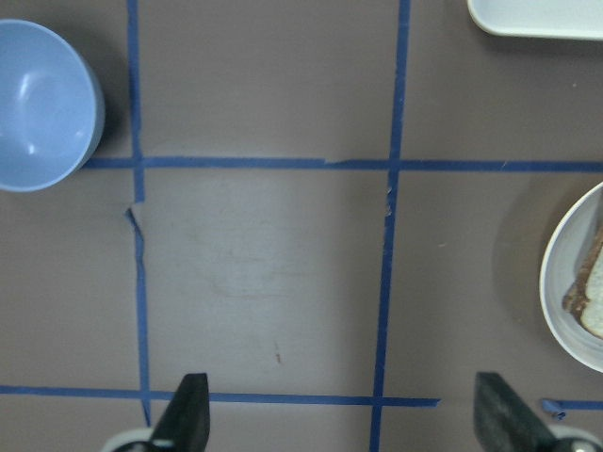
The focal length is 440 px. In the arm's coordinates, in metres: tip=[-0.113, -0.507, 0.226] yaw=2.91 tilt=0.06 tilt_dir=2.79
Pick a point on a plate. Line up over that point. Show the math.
Plate: at (570, 242)
Spot straight below the gripper: (304, 261)
Error right in the picture ≈ 0.237 m
Error up in the picture ≈ 0.012 m
Picture right, in the arm's axes = (cos(yaw), sin(yaw)) = (cos(2.91), sin(2.91)) = (-0.973, 0.230)
Picture up, in the arm's axes = (-sin(yaw), cos(yaw)) = (-0.230, -0.973)
Move = error right × picture right + error up × picture up = 0.237 × (-0.973, 0.230) + 0.012 × (-0.230, -0.973) = (-0.233, 0.043) m
New position = tip + move = (-0.113, -0.507) + (-0.233, 0.043) = (-0.346, -0.464) m
Length of the move = √((-0.233)² + 0.043²) = 0.237 m
Already lined up (within 0.02 m)? 0.237 ≥ 0.02, so no
